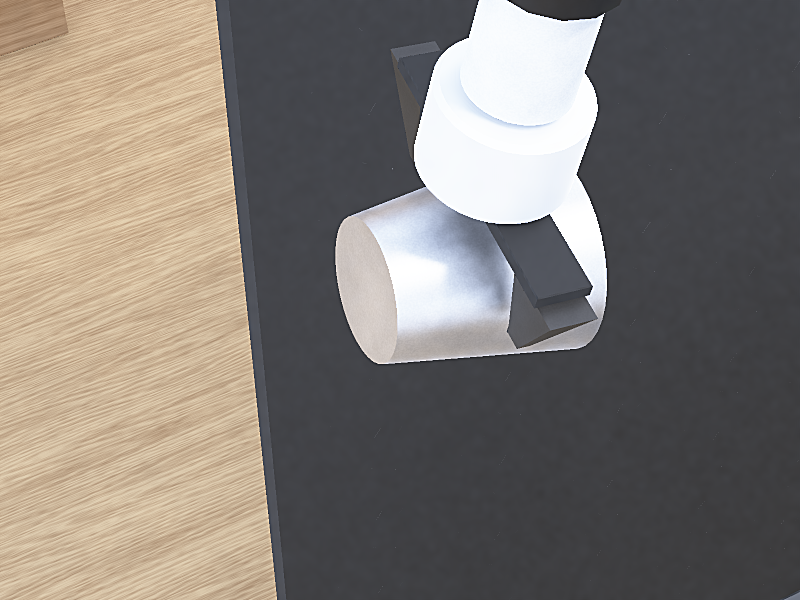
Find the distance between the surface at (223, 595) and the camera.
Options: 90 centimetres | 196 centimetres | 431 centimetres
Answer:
196 centimetres
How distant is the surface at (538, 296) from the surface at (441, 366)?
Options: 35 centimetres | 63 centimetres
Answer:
63 centimetres
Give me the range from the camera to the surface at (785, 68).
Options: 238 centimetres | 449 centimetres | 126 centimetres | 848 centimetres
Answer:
126 centimetres
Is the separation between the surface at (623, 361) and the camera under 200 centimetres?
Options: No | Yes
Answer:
Yes
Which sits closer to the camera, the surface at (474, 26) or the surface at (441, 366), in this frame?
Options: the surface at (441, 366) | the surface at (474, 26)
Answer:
the surface at (474, 26)
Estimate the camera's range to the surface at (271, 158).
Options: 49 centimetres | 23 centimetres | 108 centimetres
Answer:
108 centimetres
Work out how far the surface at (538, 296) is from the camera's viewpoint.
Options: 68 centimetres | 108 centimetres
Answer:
68 centimetres
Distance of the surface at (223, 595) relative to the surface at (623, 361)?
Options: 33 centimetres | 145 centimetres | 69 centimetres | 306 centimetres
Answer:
69 centimetres
